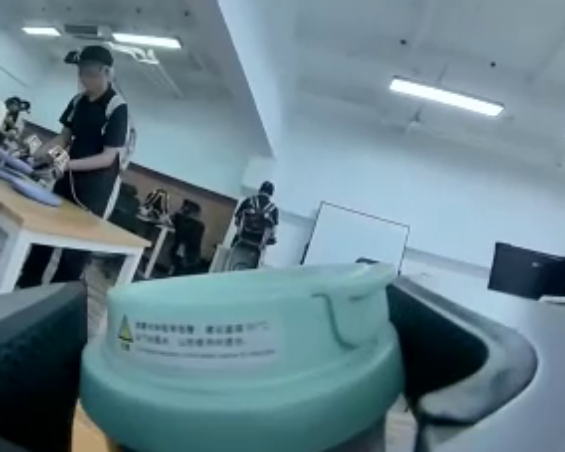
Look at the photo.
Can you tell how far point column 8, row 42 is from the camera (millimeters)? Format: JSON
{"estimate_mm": 3501}
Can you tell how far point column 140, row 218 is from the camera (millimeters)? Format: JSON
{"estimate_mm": 3635}
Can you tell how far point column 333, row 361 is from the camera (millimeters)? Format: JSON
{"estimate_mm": 84}
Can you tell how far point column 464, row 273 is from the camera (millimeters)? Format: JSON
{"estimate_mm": 3914}
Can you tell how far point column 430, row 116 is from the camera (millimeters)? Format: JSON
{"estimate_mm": 3878}
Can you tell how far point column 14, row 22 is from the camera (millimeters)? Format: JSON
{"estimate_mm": 3375}
